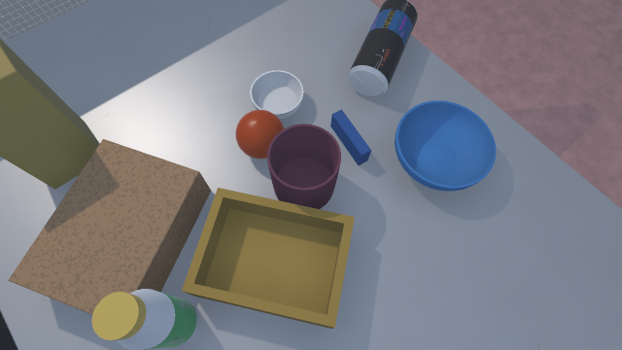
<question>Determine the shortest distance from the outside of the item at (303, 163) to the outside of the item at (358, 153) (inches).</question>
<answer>1.3</answer>
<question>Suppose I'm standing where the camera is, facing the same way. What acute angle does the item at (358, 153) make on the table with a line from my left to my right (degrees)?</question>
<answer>60</answer>
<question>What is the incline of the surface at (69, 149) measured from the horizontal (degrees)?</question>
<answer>90</answer>
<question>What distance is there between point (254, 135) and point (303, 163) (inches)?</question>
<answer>2.9</answer>
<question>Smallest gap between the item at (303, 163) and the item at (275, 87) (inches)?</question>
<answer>1.9</answer>
